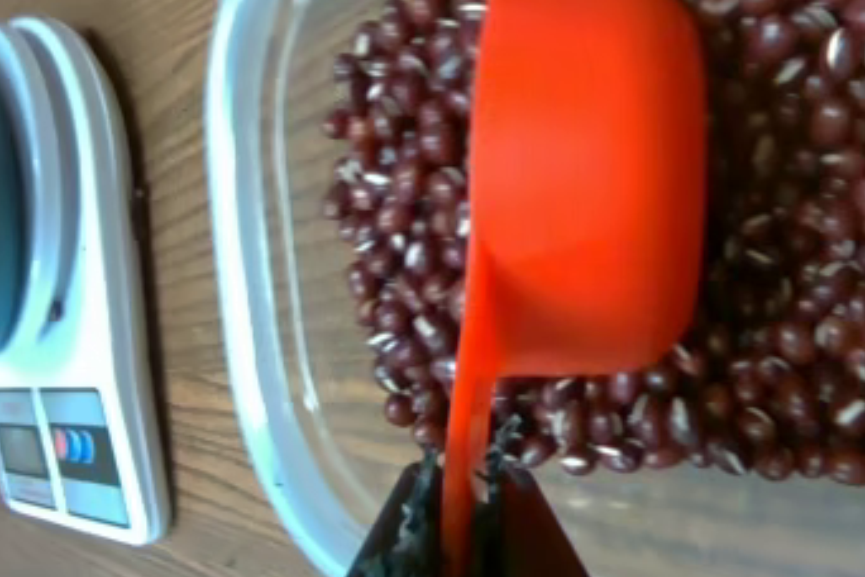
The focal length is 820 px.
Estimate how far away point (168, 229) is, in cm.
31.4
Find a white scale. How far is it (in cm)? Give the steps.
Position in the image: (67, 383)
Endpoints: (23, 18), (83, 530)
Apparent span = √((83 − 23)² + (530 − 18)²) = 516 px
Real span ≈ 21.4 cm
Depth = focal length × real span ÷ apparent span = 820 × 21.4 ÷ 516 = 34.0 cm
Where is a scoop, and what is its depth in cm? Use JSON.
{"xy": [588, 175], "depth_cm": 9.8}
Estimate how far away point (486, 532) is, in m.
0.08
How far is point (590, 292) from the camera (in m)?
0.10
